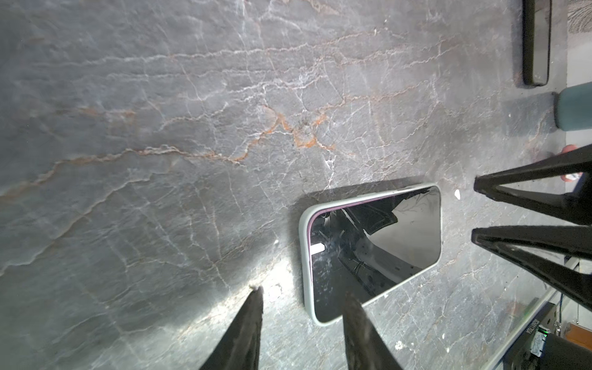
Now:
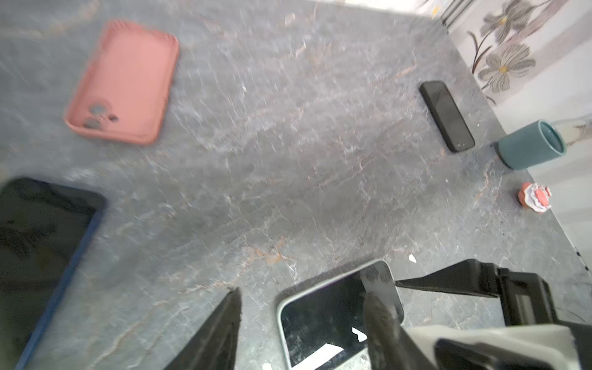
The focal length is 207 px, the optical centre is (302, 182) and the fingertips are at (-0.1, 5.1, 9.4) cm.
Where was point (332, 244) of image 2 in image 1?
[384, 149]
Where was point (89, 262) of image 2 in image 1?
out of view
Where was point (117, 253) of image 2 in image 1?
out of view
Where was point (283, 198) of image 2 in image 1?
[333, 48]
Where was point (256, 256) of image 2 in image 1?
[279, 128]
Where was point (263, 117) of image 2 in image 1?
out of view
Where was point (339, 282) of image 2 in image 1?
[382, 199]
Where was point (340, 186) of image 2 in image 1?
[410, 67]
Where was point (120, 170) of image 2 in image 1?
out of view
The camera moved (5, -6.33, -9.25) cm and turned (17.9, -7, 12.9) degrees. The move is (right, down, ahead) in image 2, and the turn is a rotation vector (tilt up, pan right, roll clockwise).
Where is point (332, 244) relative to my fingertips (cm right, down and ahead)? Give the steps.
In image 1: (384, 149)
Lens distortion: small
With the camera's turn undone = (384, 149) rotated by (-17.9, 7, -12.9) degrees = (411, 192)
Disparity in x = 411 - 332 = 79 px
Pixels from centre = 411 - 302 = 109 px
Depth = (focal length × move right - pixels from centre × move ahead) / disparity = (207 × 5 - 109 × (-9.25)) / 79 = (1035 - (-1008.25)) / 79 = 2043.25 / 79 = 25.9 cm
Right of the camera ≈ 3.7 cm
Down from the camera ≈ 7.3 cm
Offset = (right, down, depth) - fingertips = (3.7, 7.3, 25.9) - (-0.1, 5.1, 9.4) = (3.8, 2.2, 16.5) cm
Between the fingers? no
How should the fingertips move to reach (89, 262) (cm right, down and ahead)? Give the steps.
In image 1: out of view, so can't triangulate
Estimated depth ≈ 17.9 cm
Right of the camera ≈ -18.5 cm
Down from the camera ≈ 6.5 cm
Offset = (right, down, depth) - fingertips = (-18.5, 6.5, 17.9) - (-0.1, 5.1, 9.4) = (-18.4, 1.4, 8.5) cm
Between the fingers? no
